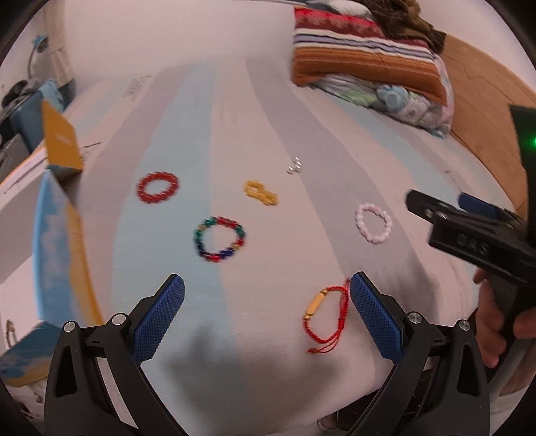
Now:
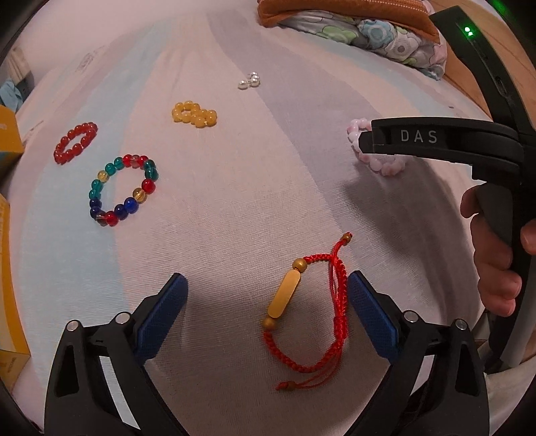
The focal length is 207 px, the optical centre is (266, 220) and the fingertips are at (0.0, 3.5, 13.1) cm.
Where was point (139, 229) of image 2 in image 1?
[236, 266]
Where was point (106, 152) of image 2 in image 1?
[196, 206]
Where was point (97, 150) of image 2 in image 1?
[186, 202]
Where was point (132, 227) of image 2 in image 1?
[231, 265]
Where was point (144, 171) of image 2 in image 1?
[235, 231]
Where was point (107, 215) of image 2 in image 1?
[212, 255]
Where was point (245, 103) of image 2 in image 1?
[293, 187]
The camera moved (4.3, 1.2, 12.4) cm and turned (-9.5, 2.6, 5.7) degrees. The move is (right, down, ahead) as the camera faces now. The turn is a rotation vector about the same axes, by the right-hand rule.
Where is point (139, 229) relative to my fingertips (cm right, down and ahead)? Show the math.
Same point in image 1: (236, 266)
Lens distortion: too large to triangulate
Estimated depth: about 12.0 cm
Right of the camera: about -8.5 cm
Down from the camera: about 0.6 cm
Offset = (right, down, depth) - fingertips = (-8.5, 0.6, 12.0) - (0.0, 3.5, 13.1) = (-8.5, -2.9, -1.1) cm
If I closed now, would that point be between the fingertips? no
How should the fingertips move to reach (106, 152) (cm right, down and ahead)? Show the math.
Same point in image 1: (196, 206)
Lens distortion: too large to triangulate
Estimated depth: about 15.3 cm
Right of the camera: about -16.1 cm
Down from the camera: about -6.9 cm
Offset = (right, down, depth) - fingertips = (-16.1, -6.9, 15.3) - (0.0, 3.5, 13.1) = (-16.1, -10.4, 2.2) cm
If I closed now, would that point be between the fingertips? no
